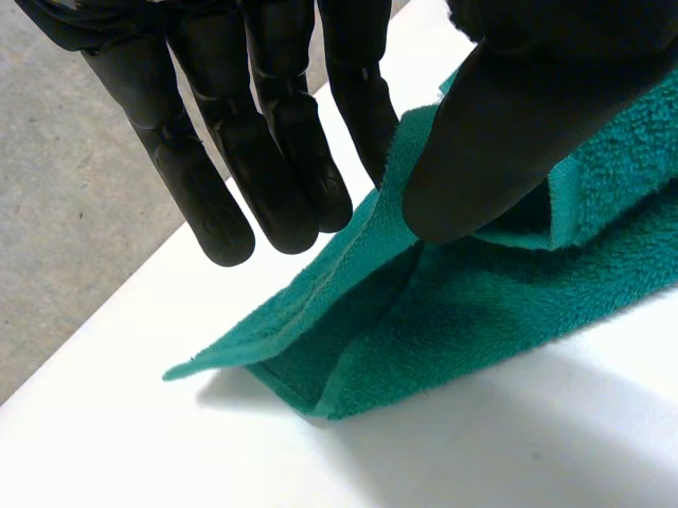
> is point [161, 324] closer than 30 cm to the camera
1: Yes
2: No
2
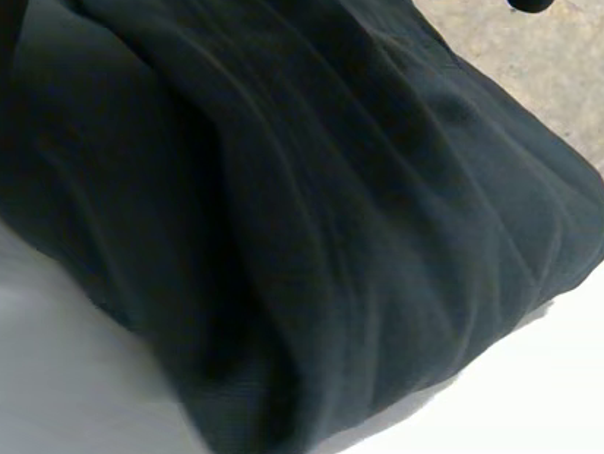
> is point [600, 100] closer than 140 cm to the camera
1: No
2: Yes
2
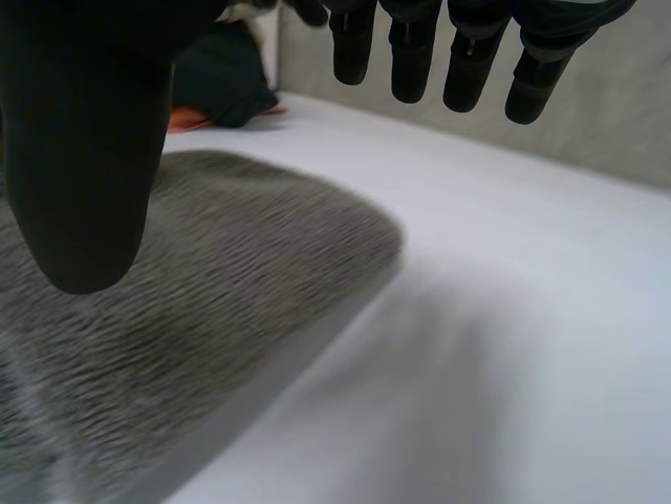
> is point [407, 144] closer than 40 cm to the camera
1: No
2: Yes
1
